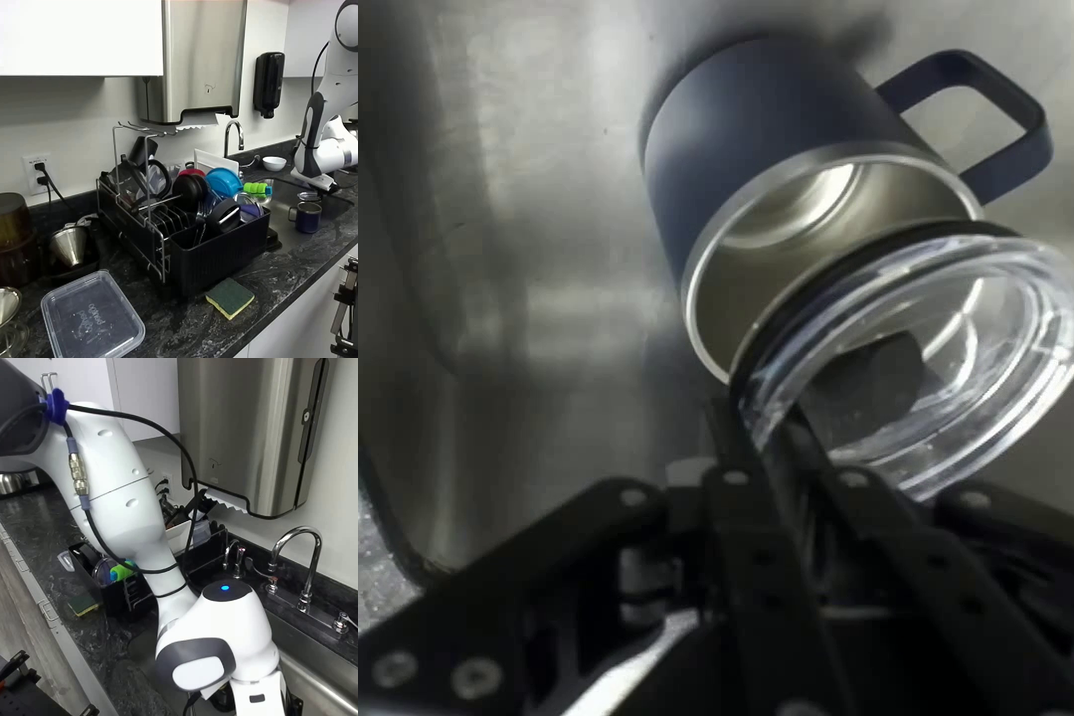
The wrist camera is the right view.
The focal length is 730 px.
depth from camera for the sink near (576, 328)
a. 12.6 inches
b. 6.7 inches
a
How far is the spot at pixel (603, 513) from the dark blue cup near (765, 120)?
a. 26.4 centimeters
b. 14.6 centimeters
b
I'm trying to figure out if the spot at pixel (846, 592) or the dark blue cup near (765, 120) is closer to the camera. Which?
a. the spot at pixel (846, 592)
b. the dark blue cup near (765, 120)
a
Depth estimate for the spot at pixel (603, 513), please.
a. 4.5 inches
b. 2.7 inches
a
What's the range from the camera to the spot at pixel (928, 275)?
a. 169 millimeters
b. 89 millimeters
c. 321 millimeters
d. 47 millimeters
a
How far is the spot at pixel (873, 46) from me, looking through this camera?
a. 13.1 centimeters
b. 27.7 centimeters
b
